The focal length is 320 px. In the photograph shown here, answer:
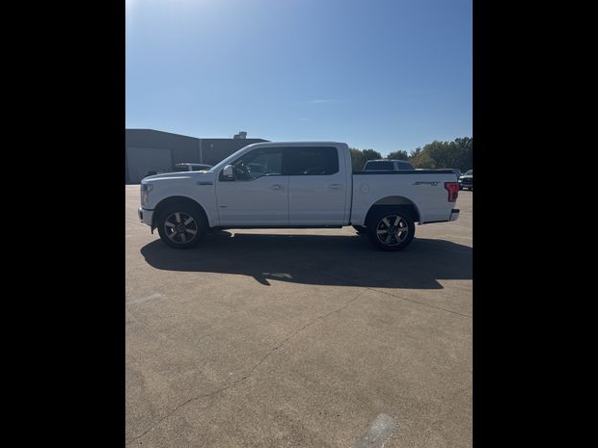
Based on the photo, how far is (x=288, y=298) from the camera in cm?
390

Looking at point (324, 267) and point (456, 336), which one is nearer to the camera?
point (456, 336)

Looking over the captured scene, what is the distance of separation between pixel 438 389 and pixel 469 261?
4017mm

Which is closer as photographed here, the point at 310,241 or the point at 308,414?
the point at 308,414

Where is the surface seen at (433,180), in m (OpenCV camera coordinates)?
(2.56, -0.82, 6.13)

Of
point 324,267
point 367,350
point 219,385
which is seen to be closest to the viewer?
point 219,385

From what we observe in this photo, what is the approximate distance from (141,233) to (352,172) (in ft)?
17.9

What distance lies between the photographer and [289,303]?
3.75 m

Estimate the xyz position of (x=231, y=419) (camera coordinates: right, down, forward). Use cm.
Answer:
(-42, 122, 199)

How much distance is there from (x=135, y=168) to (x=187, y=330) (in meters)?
46.9

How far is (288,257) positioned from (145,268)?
2.37 metres

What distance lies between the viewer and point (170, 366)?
100 inches

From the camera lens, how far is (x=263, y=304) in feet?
12.2

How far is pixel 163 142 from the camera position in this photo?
47.6 metres

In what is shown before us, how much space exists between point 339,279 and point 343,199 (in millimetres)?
2103

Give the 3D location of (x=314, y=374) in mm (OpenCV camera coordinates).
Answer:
(120, 1138, 2427)

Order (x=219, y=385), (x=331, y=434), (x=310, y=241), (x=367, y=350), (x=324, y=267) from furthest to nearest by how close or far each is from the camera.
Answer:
(x=310, y=241), (x=324, y=267), (x=367, y=350), (x=219, y=385), (x=331, y=434)

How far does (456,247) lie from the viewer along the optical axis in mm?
6883

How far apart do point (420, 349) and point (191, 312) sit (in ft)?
7.67

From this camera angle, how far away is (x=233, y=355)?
2693mm

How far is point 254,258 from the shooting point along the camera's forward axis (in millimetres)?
5738

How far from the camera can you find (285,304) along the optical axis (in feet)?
12.1
